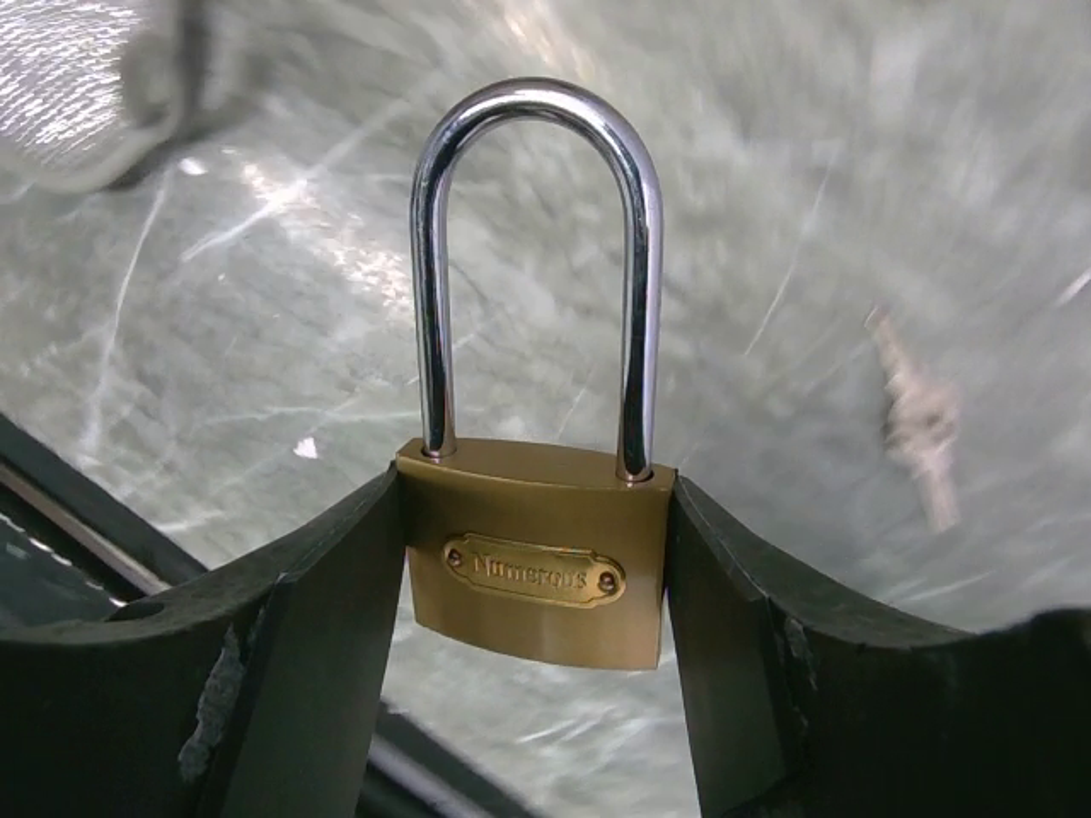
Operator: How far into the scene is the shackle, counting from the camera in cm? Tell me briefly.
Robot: The depth is 10.8 centimetres.
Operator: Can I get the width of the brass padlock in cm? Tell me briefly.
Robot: The brass padlock: about 4.6 centimetres.
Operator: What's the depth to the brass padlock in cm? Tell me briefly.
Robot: Approximately 13.3 centimetres.
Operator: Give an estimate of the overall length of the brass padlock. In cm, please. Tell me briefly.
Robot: 11.2 centimetres end to end.
